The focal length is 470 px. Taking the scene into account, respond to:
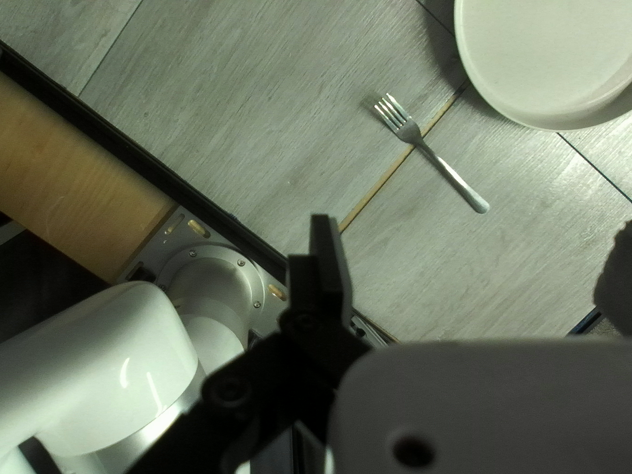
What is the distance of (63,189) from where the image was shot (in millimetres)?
505

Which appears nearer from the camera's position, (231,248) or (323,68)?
(323,68)

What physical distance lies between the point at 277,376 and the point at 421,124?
46.8 centimetres

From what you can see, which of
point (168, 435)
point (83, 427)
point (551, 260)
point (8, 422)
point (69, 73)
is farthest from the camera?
point (551, 260)

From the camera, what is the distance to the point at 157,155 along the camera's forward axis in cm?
50.5

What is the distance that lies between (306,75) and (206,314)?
271 mm

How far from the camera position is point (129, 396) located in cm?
25.1

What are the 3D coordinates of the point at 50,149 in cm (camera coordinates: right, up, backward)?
(-28.8, 9.5, -49.1)

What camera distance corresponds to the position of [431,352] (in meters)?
0.080

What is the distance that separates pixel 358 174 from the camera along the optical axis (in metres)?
0.533

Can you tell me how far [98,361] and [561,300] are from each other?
0.547m

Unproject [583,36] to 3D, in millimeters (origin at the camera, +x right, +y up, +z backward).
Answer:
(275, 208, -512)

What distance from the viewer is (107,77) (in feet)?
1.567

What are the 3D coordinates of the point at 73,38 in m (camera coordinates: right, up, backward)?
(-0.247, 0.202, -0.463)

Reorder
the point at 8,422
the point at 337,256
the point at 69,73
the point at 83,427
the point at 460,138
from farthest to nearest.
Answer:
the point at 460,138
the point at 69,73
the point at 83,427
the point at 8,422
the point at 337,256

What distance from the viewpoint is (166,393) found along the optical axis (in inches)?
10.28

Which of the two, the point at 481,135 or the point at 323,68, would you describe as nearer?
the point at 323,68

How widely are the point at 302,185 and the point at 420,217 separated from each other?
0.463ft

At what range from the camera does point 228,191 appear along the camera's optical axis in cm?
52.4

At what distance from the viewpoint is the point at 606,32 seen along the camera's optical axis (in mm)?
513

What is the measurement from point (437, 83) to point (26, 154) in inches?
17.67

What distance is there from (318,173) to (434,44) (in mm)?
178
